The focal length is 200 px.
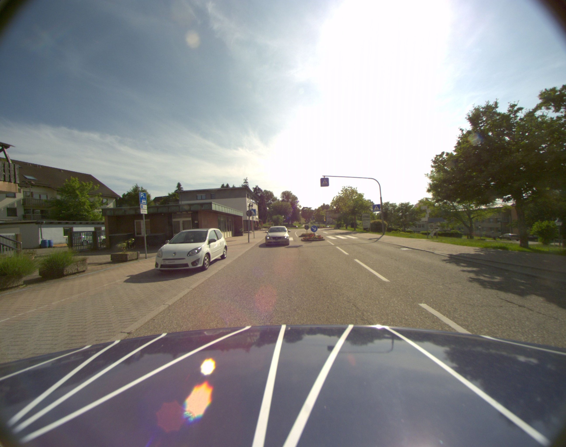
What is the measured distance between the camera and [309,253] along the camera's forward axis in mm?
11044

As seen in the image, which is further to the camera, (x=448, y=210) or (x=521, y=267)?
(x=448, y=210)

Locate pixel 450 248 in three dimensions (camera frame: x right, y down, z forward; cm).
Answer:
(870, 119, 1038)

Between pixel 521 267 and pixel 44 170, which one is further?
pixel 44 170

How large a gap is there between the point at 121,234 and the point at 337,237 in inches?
802

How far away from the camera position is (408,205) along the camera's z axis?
4878 cm

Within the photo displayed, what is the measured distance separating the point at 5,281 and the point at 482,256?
616 inches

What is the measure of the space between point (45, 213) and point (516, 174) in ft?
185

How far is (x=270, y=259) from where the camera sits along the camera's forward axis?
9.55m

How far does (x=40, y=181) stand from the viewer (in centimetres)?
3281

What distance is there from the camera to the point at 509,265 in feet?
21.6

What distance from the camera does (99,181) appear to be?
44.6m

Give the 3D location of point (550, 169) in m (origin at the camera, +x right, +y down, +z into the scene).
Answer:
(10.07, -2.12, 7.51)

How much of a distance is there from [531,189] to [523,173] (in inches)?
29.1

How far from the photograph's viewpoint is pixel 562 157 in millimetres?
5905

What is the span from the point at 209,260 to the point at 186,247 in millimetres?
934

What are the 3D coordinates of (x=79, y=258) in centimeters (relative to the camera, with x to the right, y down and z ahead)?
(-708, 113, 687)

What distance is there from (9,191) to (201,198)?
31.3m

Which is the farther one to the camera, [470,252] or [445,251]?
[445,251]

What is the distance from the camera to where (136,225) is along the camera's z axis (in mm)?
17711

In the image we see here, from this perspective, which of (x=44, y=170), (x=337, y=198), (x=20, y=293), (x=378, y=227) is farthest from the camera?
(x=337, y=198)

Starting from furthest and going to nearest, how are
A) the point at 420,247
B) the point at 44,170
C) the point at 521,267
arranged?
1. the point at 44,170
2. the point at 420,247
3. the point at 521,267

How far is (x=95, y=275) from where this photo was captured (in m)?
7.43
